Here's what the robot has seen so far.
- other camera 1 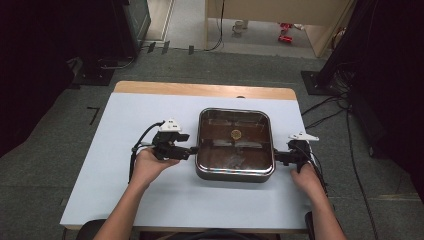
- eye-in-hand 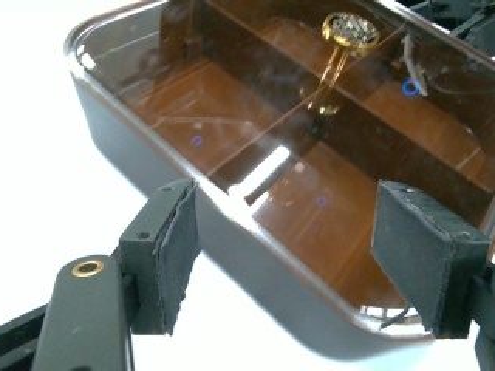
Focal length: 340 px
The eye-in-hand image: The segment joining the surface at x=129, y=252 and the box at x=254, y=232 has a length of 3.0 in.
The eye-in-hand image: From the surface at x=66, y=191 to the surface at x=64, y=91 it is 3.5 in.
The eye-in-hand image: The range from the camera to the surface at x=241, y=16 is 12.1 in.
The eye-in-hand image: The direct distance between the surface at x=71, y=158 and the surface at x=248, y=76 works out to 5.7 in.
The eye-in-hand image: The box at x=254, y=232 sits 5.6 in from the camera.
